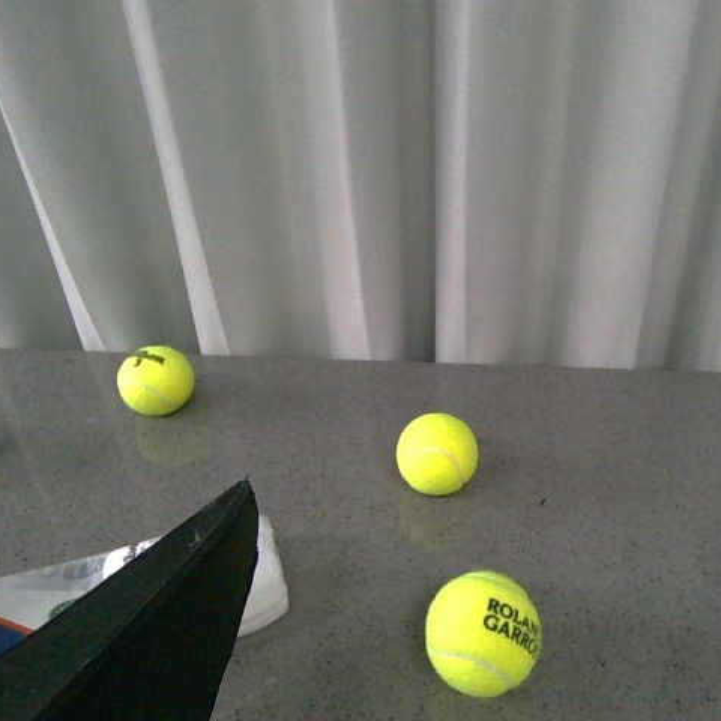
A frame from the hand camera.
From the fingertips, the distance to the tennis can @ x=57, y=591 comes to 382 mm.
